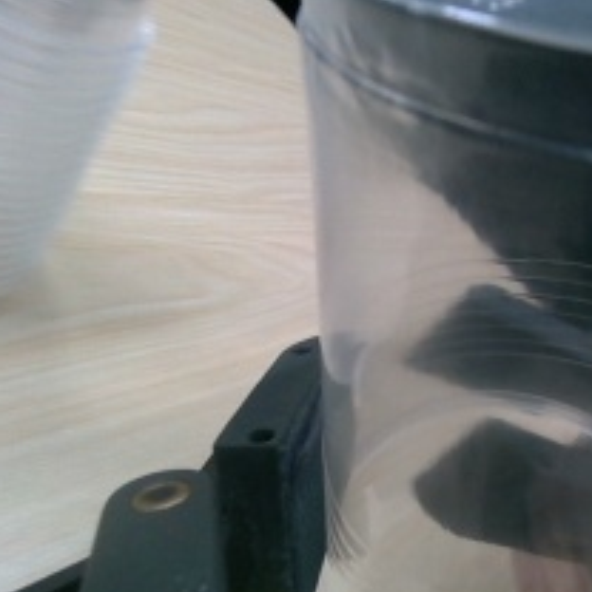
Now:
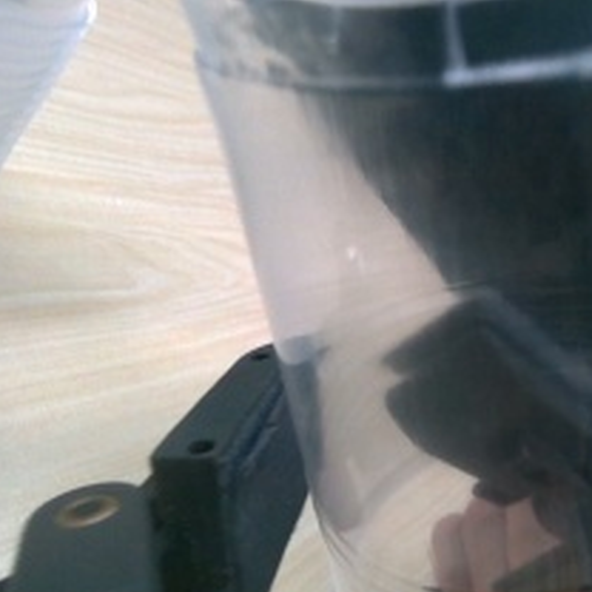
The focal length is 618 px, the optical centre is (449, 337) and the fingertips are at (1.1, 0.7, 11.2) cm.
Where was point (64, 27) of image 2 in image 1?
[124, 51]
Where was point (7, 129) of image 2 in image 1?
[77, 155]
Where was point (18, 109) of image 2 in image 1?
[85, 135]
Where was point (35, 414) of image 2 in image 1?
[122, 422]
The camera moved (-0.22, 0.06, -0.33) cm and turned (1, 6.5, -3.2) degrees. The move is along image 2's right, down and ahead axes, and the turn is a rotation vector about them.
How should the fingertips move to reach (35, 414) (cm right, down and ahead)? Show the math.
In image 1: (122, 422)
Lens distortion: small
With the camera's turn undone = (122, 422) rotated by (-1, -6.5, 3.2) degrees = (20, 418)
Shift in x = 20 - 35 = -15 px
Pixels from centre = 20 - 449 = -429 px
Depth = (focal length * move right - pixels from centre * move ahead) / shift = (618 * (-0.22) - (-429) * (-0.33)) / (-15) = (-135.96 - 141.57) / (-15) = -277.53 / (-15) = 18.5 cm
Right of the camera = (x - centre x) * depth / focal length = (35 - 449) * 18.5 / 618 = -12.4 cm
Down from the camera = (y - centre y) * depth / focal length = (414 - 337) * 18.5 / 618 = 2.3 cm
From the fingertips = (right, down, depth) - fingertips = (-12.4, 2.3, 18.5) - (1.1, 0.7, 11.2) = (-13.5, 1.6, 7.3) cm
Between the fingers? no
